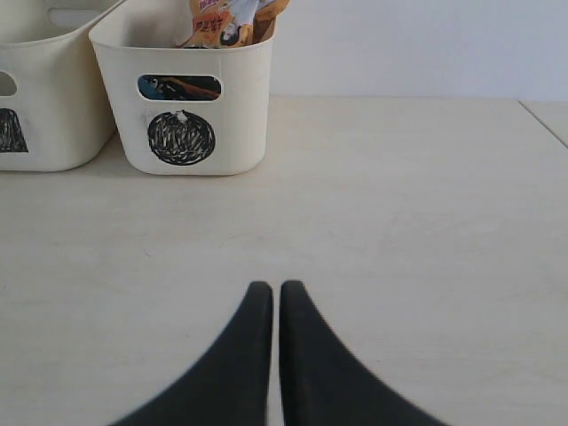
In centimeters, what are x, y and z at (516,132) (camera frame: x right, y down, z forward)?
(31.0, -8.3, 58.6)

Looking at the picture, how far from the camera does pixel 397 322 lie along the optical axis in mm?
326

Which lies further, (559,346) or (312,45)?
(312,45)

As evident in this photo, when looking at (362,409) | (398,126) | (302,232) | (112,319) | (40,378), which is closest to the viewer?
(362,409)

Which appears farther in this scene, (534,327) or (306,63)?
(306,63)

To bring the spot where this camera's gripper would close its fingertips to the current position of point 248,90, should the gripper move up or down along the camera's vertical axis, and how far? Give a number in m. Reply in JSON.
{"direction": "up", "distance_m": 0.133}

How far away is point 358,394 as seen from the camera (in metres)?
0.07

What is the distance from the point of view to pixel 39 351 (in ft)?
0.99

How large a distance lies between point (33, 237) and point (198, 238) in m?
0.15

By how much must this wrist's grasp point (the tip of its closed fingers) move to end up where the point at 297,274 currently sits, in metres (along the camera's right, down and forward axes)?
(0.013, 0.034, 0.243)

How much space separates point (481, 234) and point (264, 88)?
253mm

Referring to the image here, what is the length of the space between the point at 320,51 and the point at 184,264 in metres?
0.40

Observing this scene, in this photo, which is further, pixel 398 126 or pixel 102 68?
pixel 398 126

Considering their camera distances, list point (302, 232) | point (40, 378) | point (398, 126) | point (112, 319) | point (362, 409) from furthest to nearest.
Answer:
point (398, 126)
point (302, 232)
point (112, 319)
point (40, 378)
point (362, 409)

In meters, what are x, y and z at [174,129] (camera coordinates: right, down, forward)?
(-0.108, -0.066, 0.437)

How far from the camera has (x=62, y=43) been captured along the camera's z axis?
0.41 metres

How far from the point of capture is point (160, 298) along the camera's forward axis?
340 millimetres

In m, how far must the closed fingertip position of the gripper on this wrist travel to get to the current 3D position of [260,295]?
0.02

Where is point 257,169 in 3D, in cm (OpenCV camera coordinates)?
(-2.8, -2.8, 49.5)

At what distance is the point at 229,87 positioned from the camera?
1.349ft

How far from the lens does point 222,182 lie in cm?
47.4

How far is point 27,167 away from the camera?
0.47 m

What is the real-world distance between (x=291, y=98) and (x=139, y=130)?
0.925 ft

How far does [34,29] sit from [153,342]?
0.50 metres

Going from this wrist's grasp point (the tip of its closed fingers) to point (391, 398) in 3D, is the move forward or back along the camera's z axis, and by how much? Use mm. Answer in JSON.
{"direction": "back", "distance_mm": 54}

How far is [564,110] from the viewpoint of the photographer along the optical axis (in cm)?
64.8

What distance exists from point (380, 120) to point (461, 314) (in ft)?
1.11
